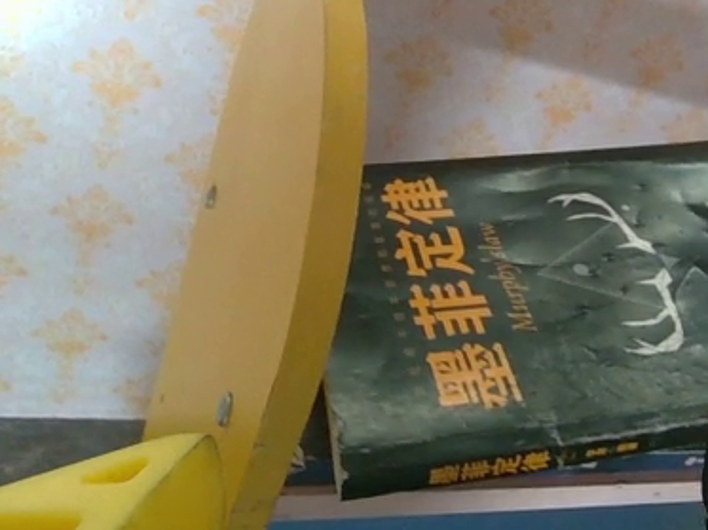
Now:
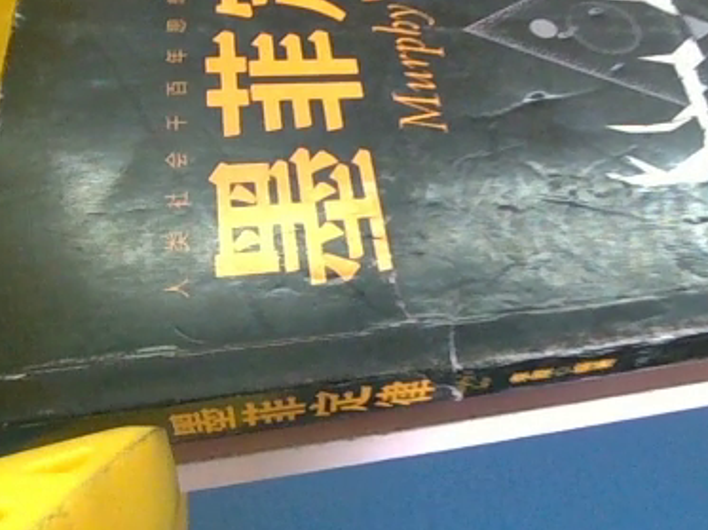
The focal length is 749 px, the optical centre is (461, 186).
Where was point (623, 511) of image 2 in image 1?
out of view
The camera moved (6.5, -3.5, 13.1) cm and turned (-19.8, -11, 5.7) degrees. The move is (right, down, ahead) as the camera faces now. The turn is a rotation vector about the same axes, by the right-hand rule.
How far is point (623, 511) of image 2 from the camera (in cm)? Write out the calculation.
Same point in image 1: out of view, so can't triangulate
Depth ~ 39.1 cm
